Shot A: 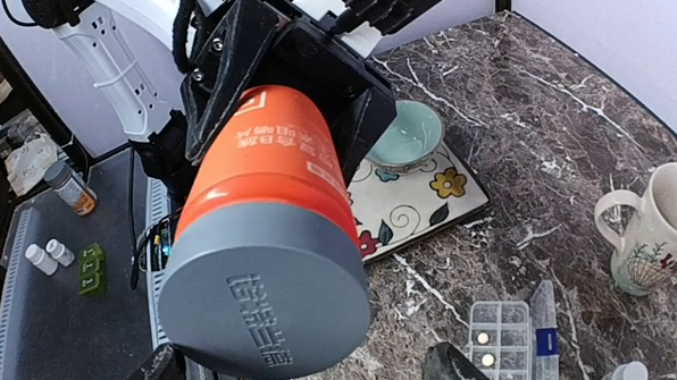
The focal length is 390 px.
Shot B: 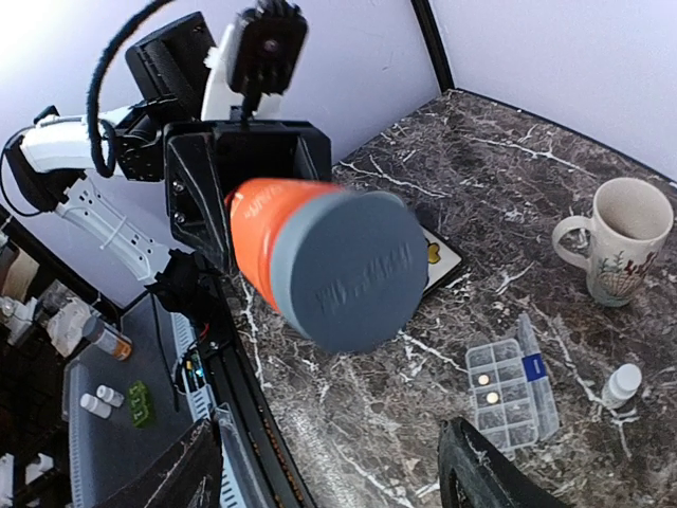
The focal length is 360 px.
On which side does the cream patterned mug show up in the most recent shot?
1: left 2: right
2
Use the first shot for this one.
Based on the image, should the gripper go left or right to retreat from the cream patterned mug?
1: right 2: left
2
